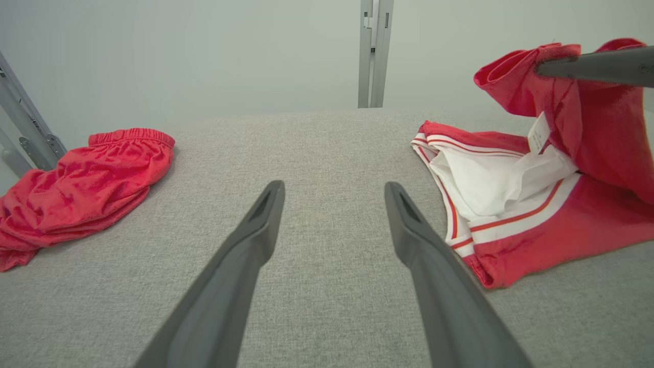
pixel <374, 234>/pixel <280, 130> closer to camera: Pixel <374, 234>.
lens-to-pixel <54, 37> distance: 61 cm.
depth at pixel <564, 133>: 21 cm.
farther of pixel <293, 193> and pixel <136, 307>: Pixel <293, 193>.
